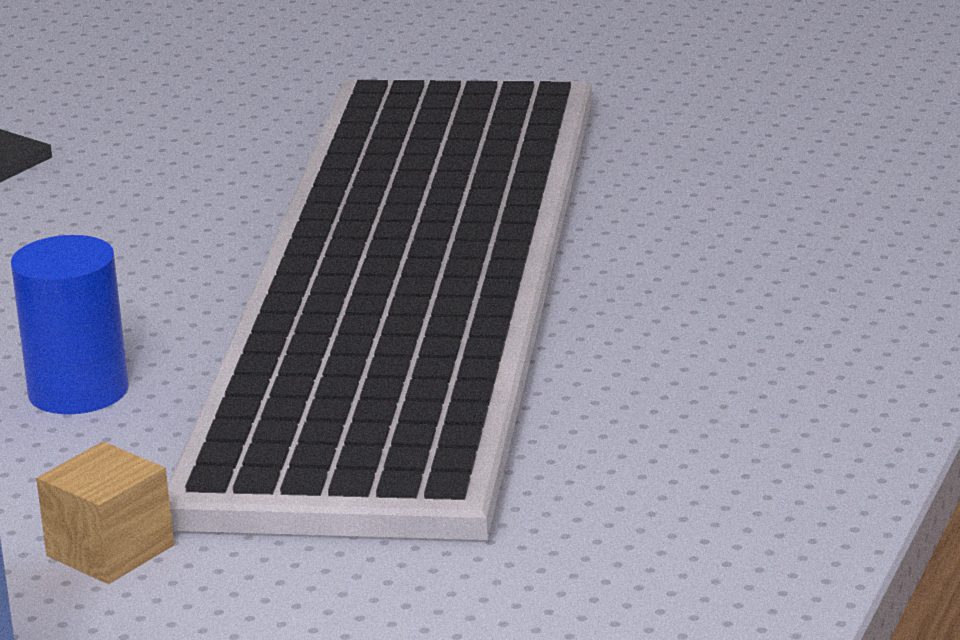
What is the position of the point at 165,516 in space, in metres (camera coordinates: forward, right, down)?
(1.143, -0.122, 0.076)

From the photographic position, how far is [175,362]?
1289 millimetres

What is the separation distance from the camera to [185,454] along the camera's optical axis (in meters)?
1.187

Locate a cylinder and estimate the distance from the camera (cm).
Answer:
(70, 324), 123.1 cm

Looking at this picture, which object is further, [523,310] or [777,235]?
[777,235]

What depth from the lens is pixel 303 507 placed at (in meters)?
1.147

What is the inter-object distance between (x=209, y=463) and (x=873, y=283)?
332mm

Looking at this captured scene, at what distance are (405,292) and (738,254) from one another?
164 mm

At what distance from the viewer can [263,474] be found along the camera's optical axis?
116.4 centimetres

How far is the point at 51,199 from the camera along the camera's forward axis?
1.448 meters

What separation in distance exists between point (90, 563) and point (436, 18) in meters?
0.589

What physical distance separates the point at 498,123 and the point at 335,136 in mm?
81

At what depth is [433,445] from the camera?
118.5cm

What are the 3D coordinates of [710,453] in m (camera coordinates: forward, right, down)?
(1.197, 0.094, 0.054)

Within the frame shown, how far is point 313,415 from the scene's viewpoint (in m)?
1.205

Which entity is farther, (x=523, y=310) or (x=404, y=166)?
(x=404, y=166)

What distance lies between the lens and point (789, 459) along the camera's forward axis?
1.190 meters

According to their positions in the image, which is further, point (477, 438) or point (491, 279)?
point (491, 279)
